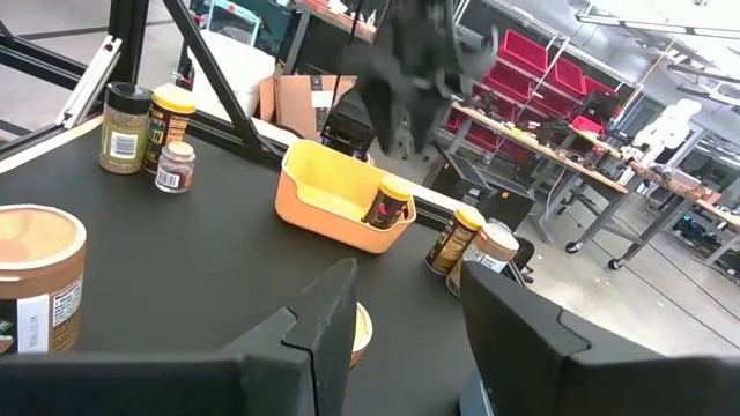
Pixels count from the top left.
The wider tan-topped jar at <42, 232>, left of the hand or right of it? Left
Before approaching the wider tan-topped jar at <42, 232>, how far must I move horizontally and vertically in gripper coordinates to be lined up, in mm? 213 millimeters to the left, then 38 millimeters down
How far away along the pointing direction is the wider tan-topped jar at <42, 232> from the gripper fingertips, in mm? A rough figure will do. ~113 millimeters
